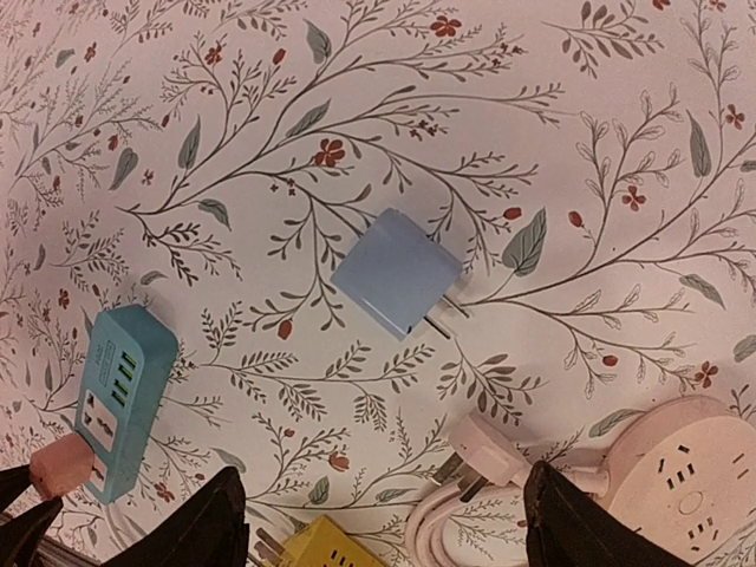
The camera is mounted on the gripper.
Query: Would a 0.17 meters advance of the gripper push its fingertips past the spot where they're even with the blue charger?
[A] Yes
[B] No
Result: [A] Yes
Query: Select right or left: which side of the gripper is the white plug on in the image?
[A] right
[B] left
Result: [A] right
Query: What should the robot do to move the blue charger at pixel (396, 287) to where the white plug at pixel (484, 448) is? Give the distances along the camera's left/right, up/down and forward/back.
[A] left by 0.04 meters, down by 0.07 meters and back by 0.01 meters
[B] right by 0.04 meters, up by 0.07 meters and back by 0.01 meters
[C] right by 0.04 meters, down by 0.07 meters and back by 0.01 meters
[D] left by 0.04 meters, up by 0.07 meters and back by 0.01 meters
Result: [C] right by 0.04 meters, down by 0.07 meters and back by 0.01 meters
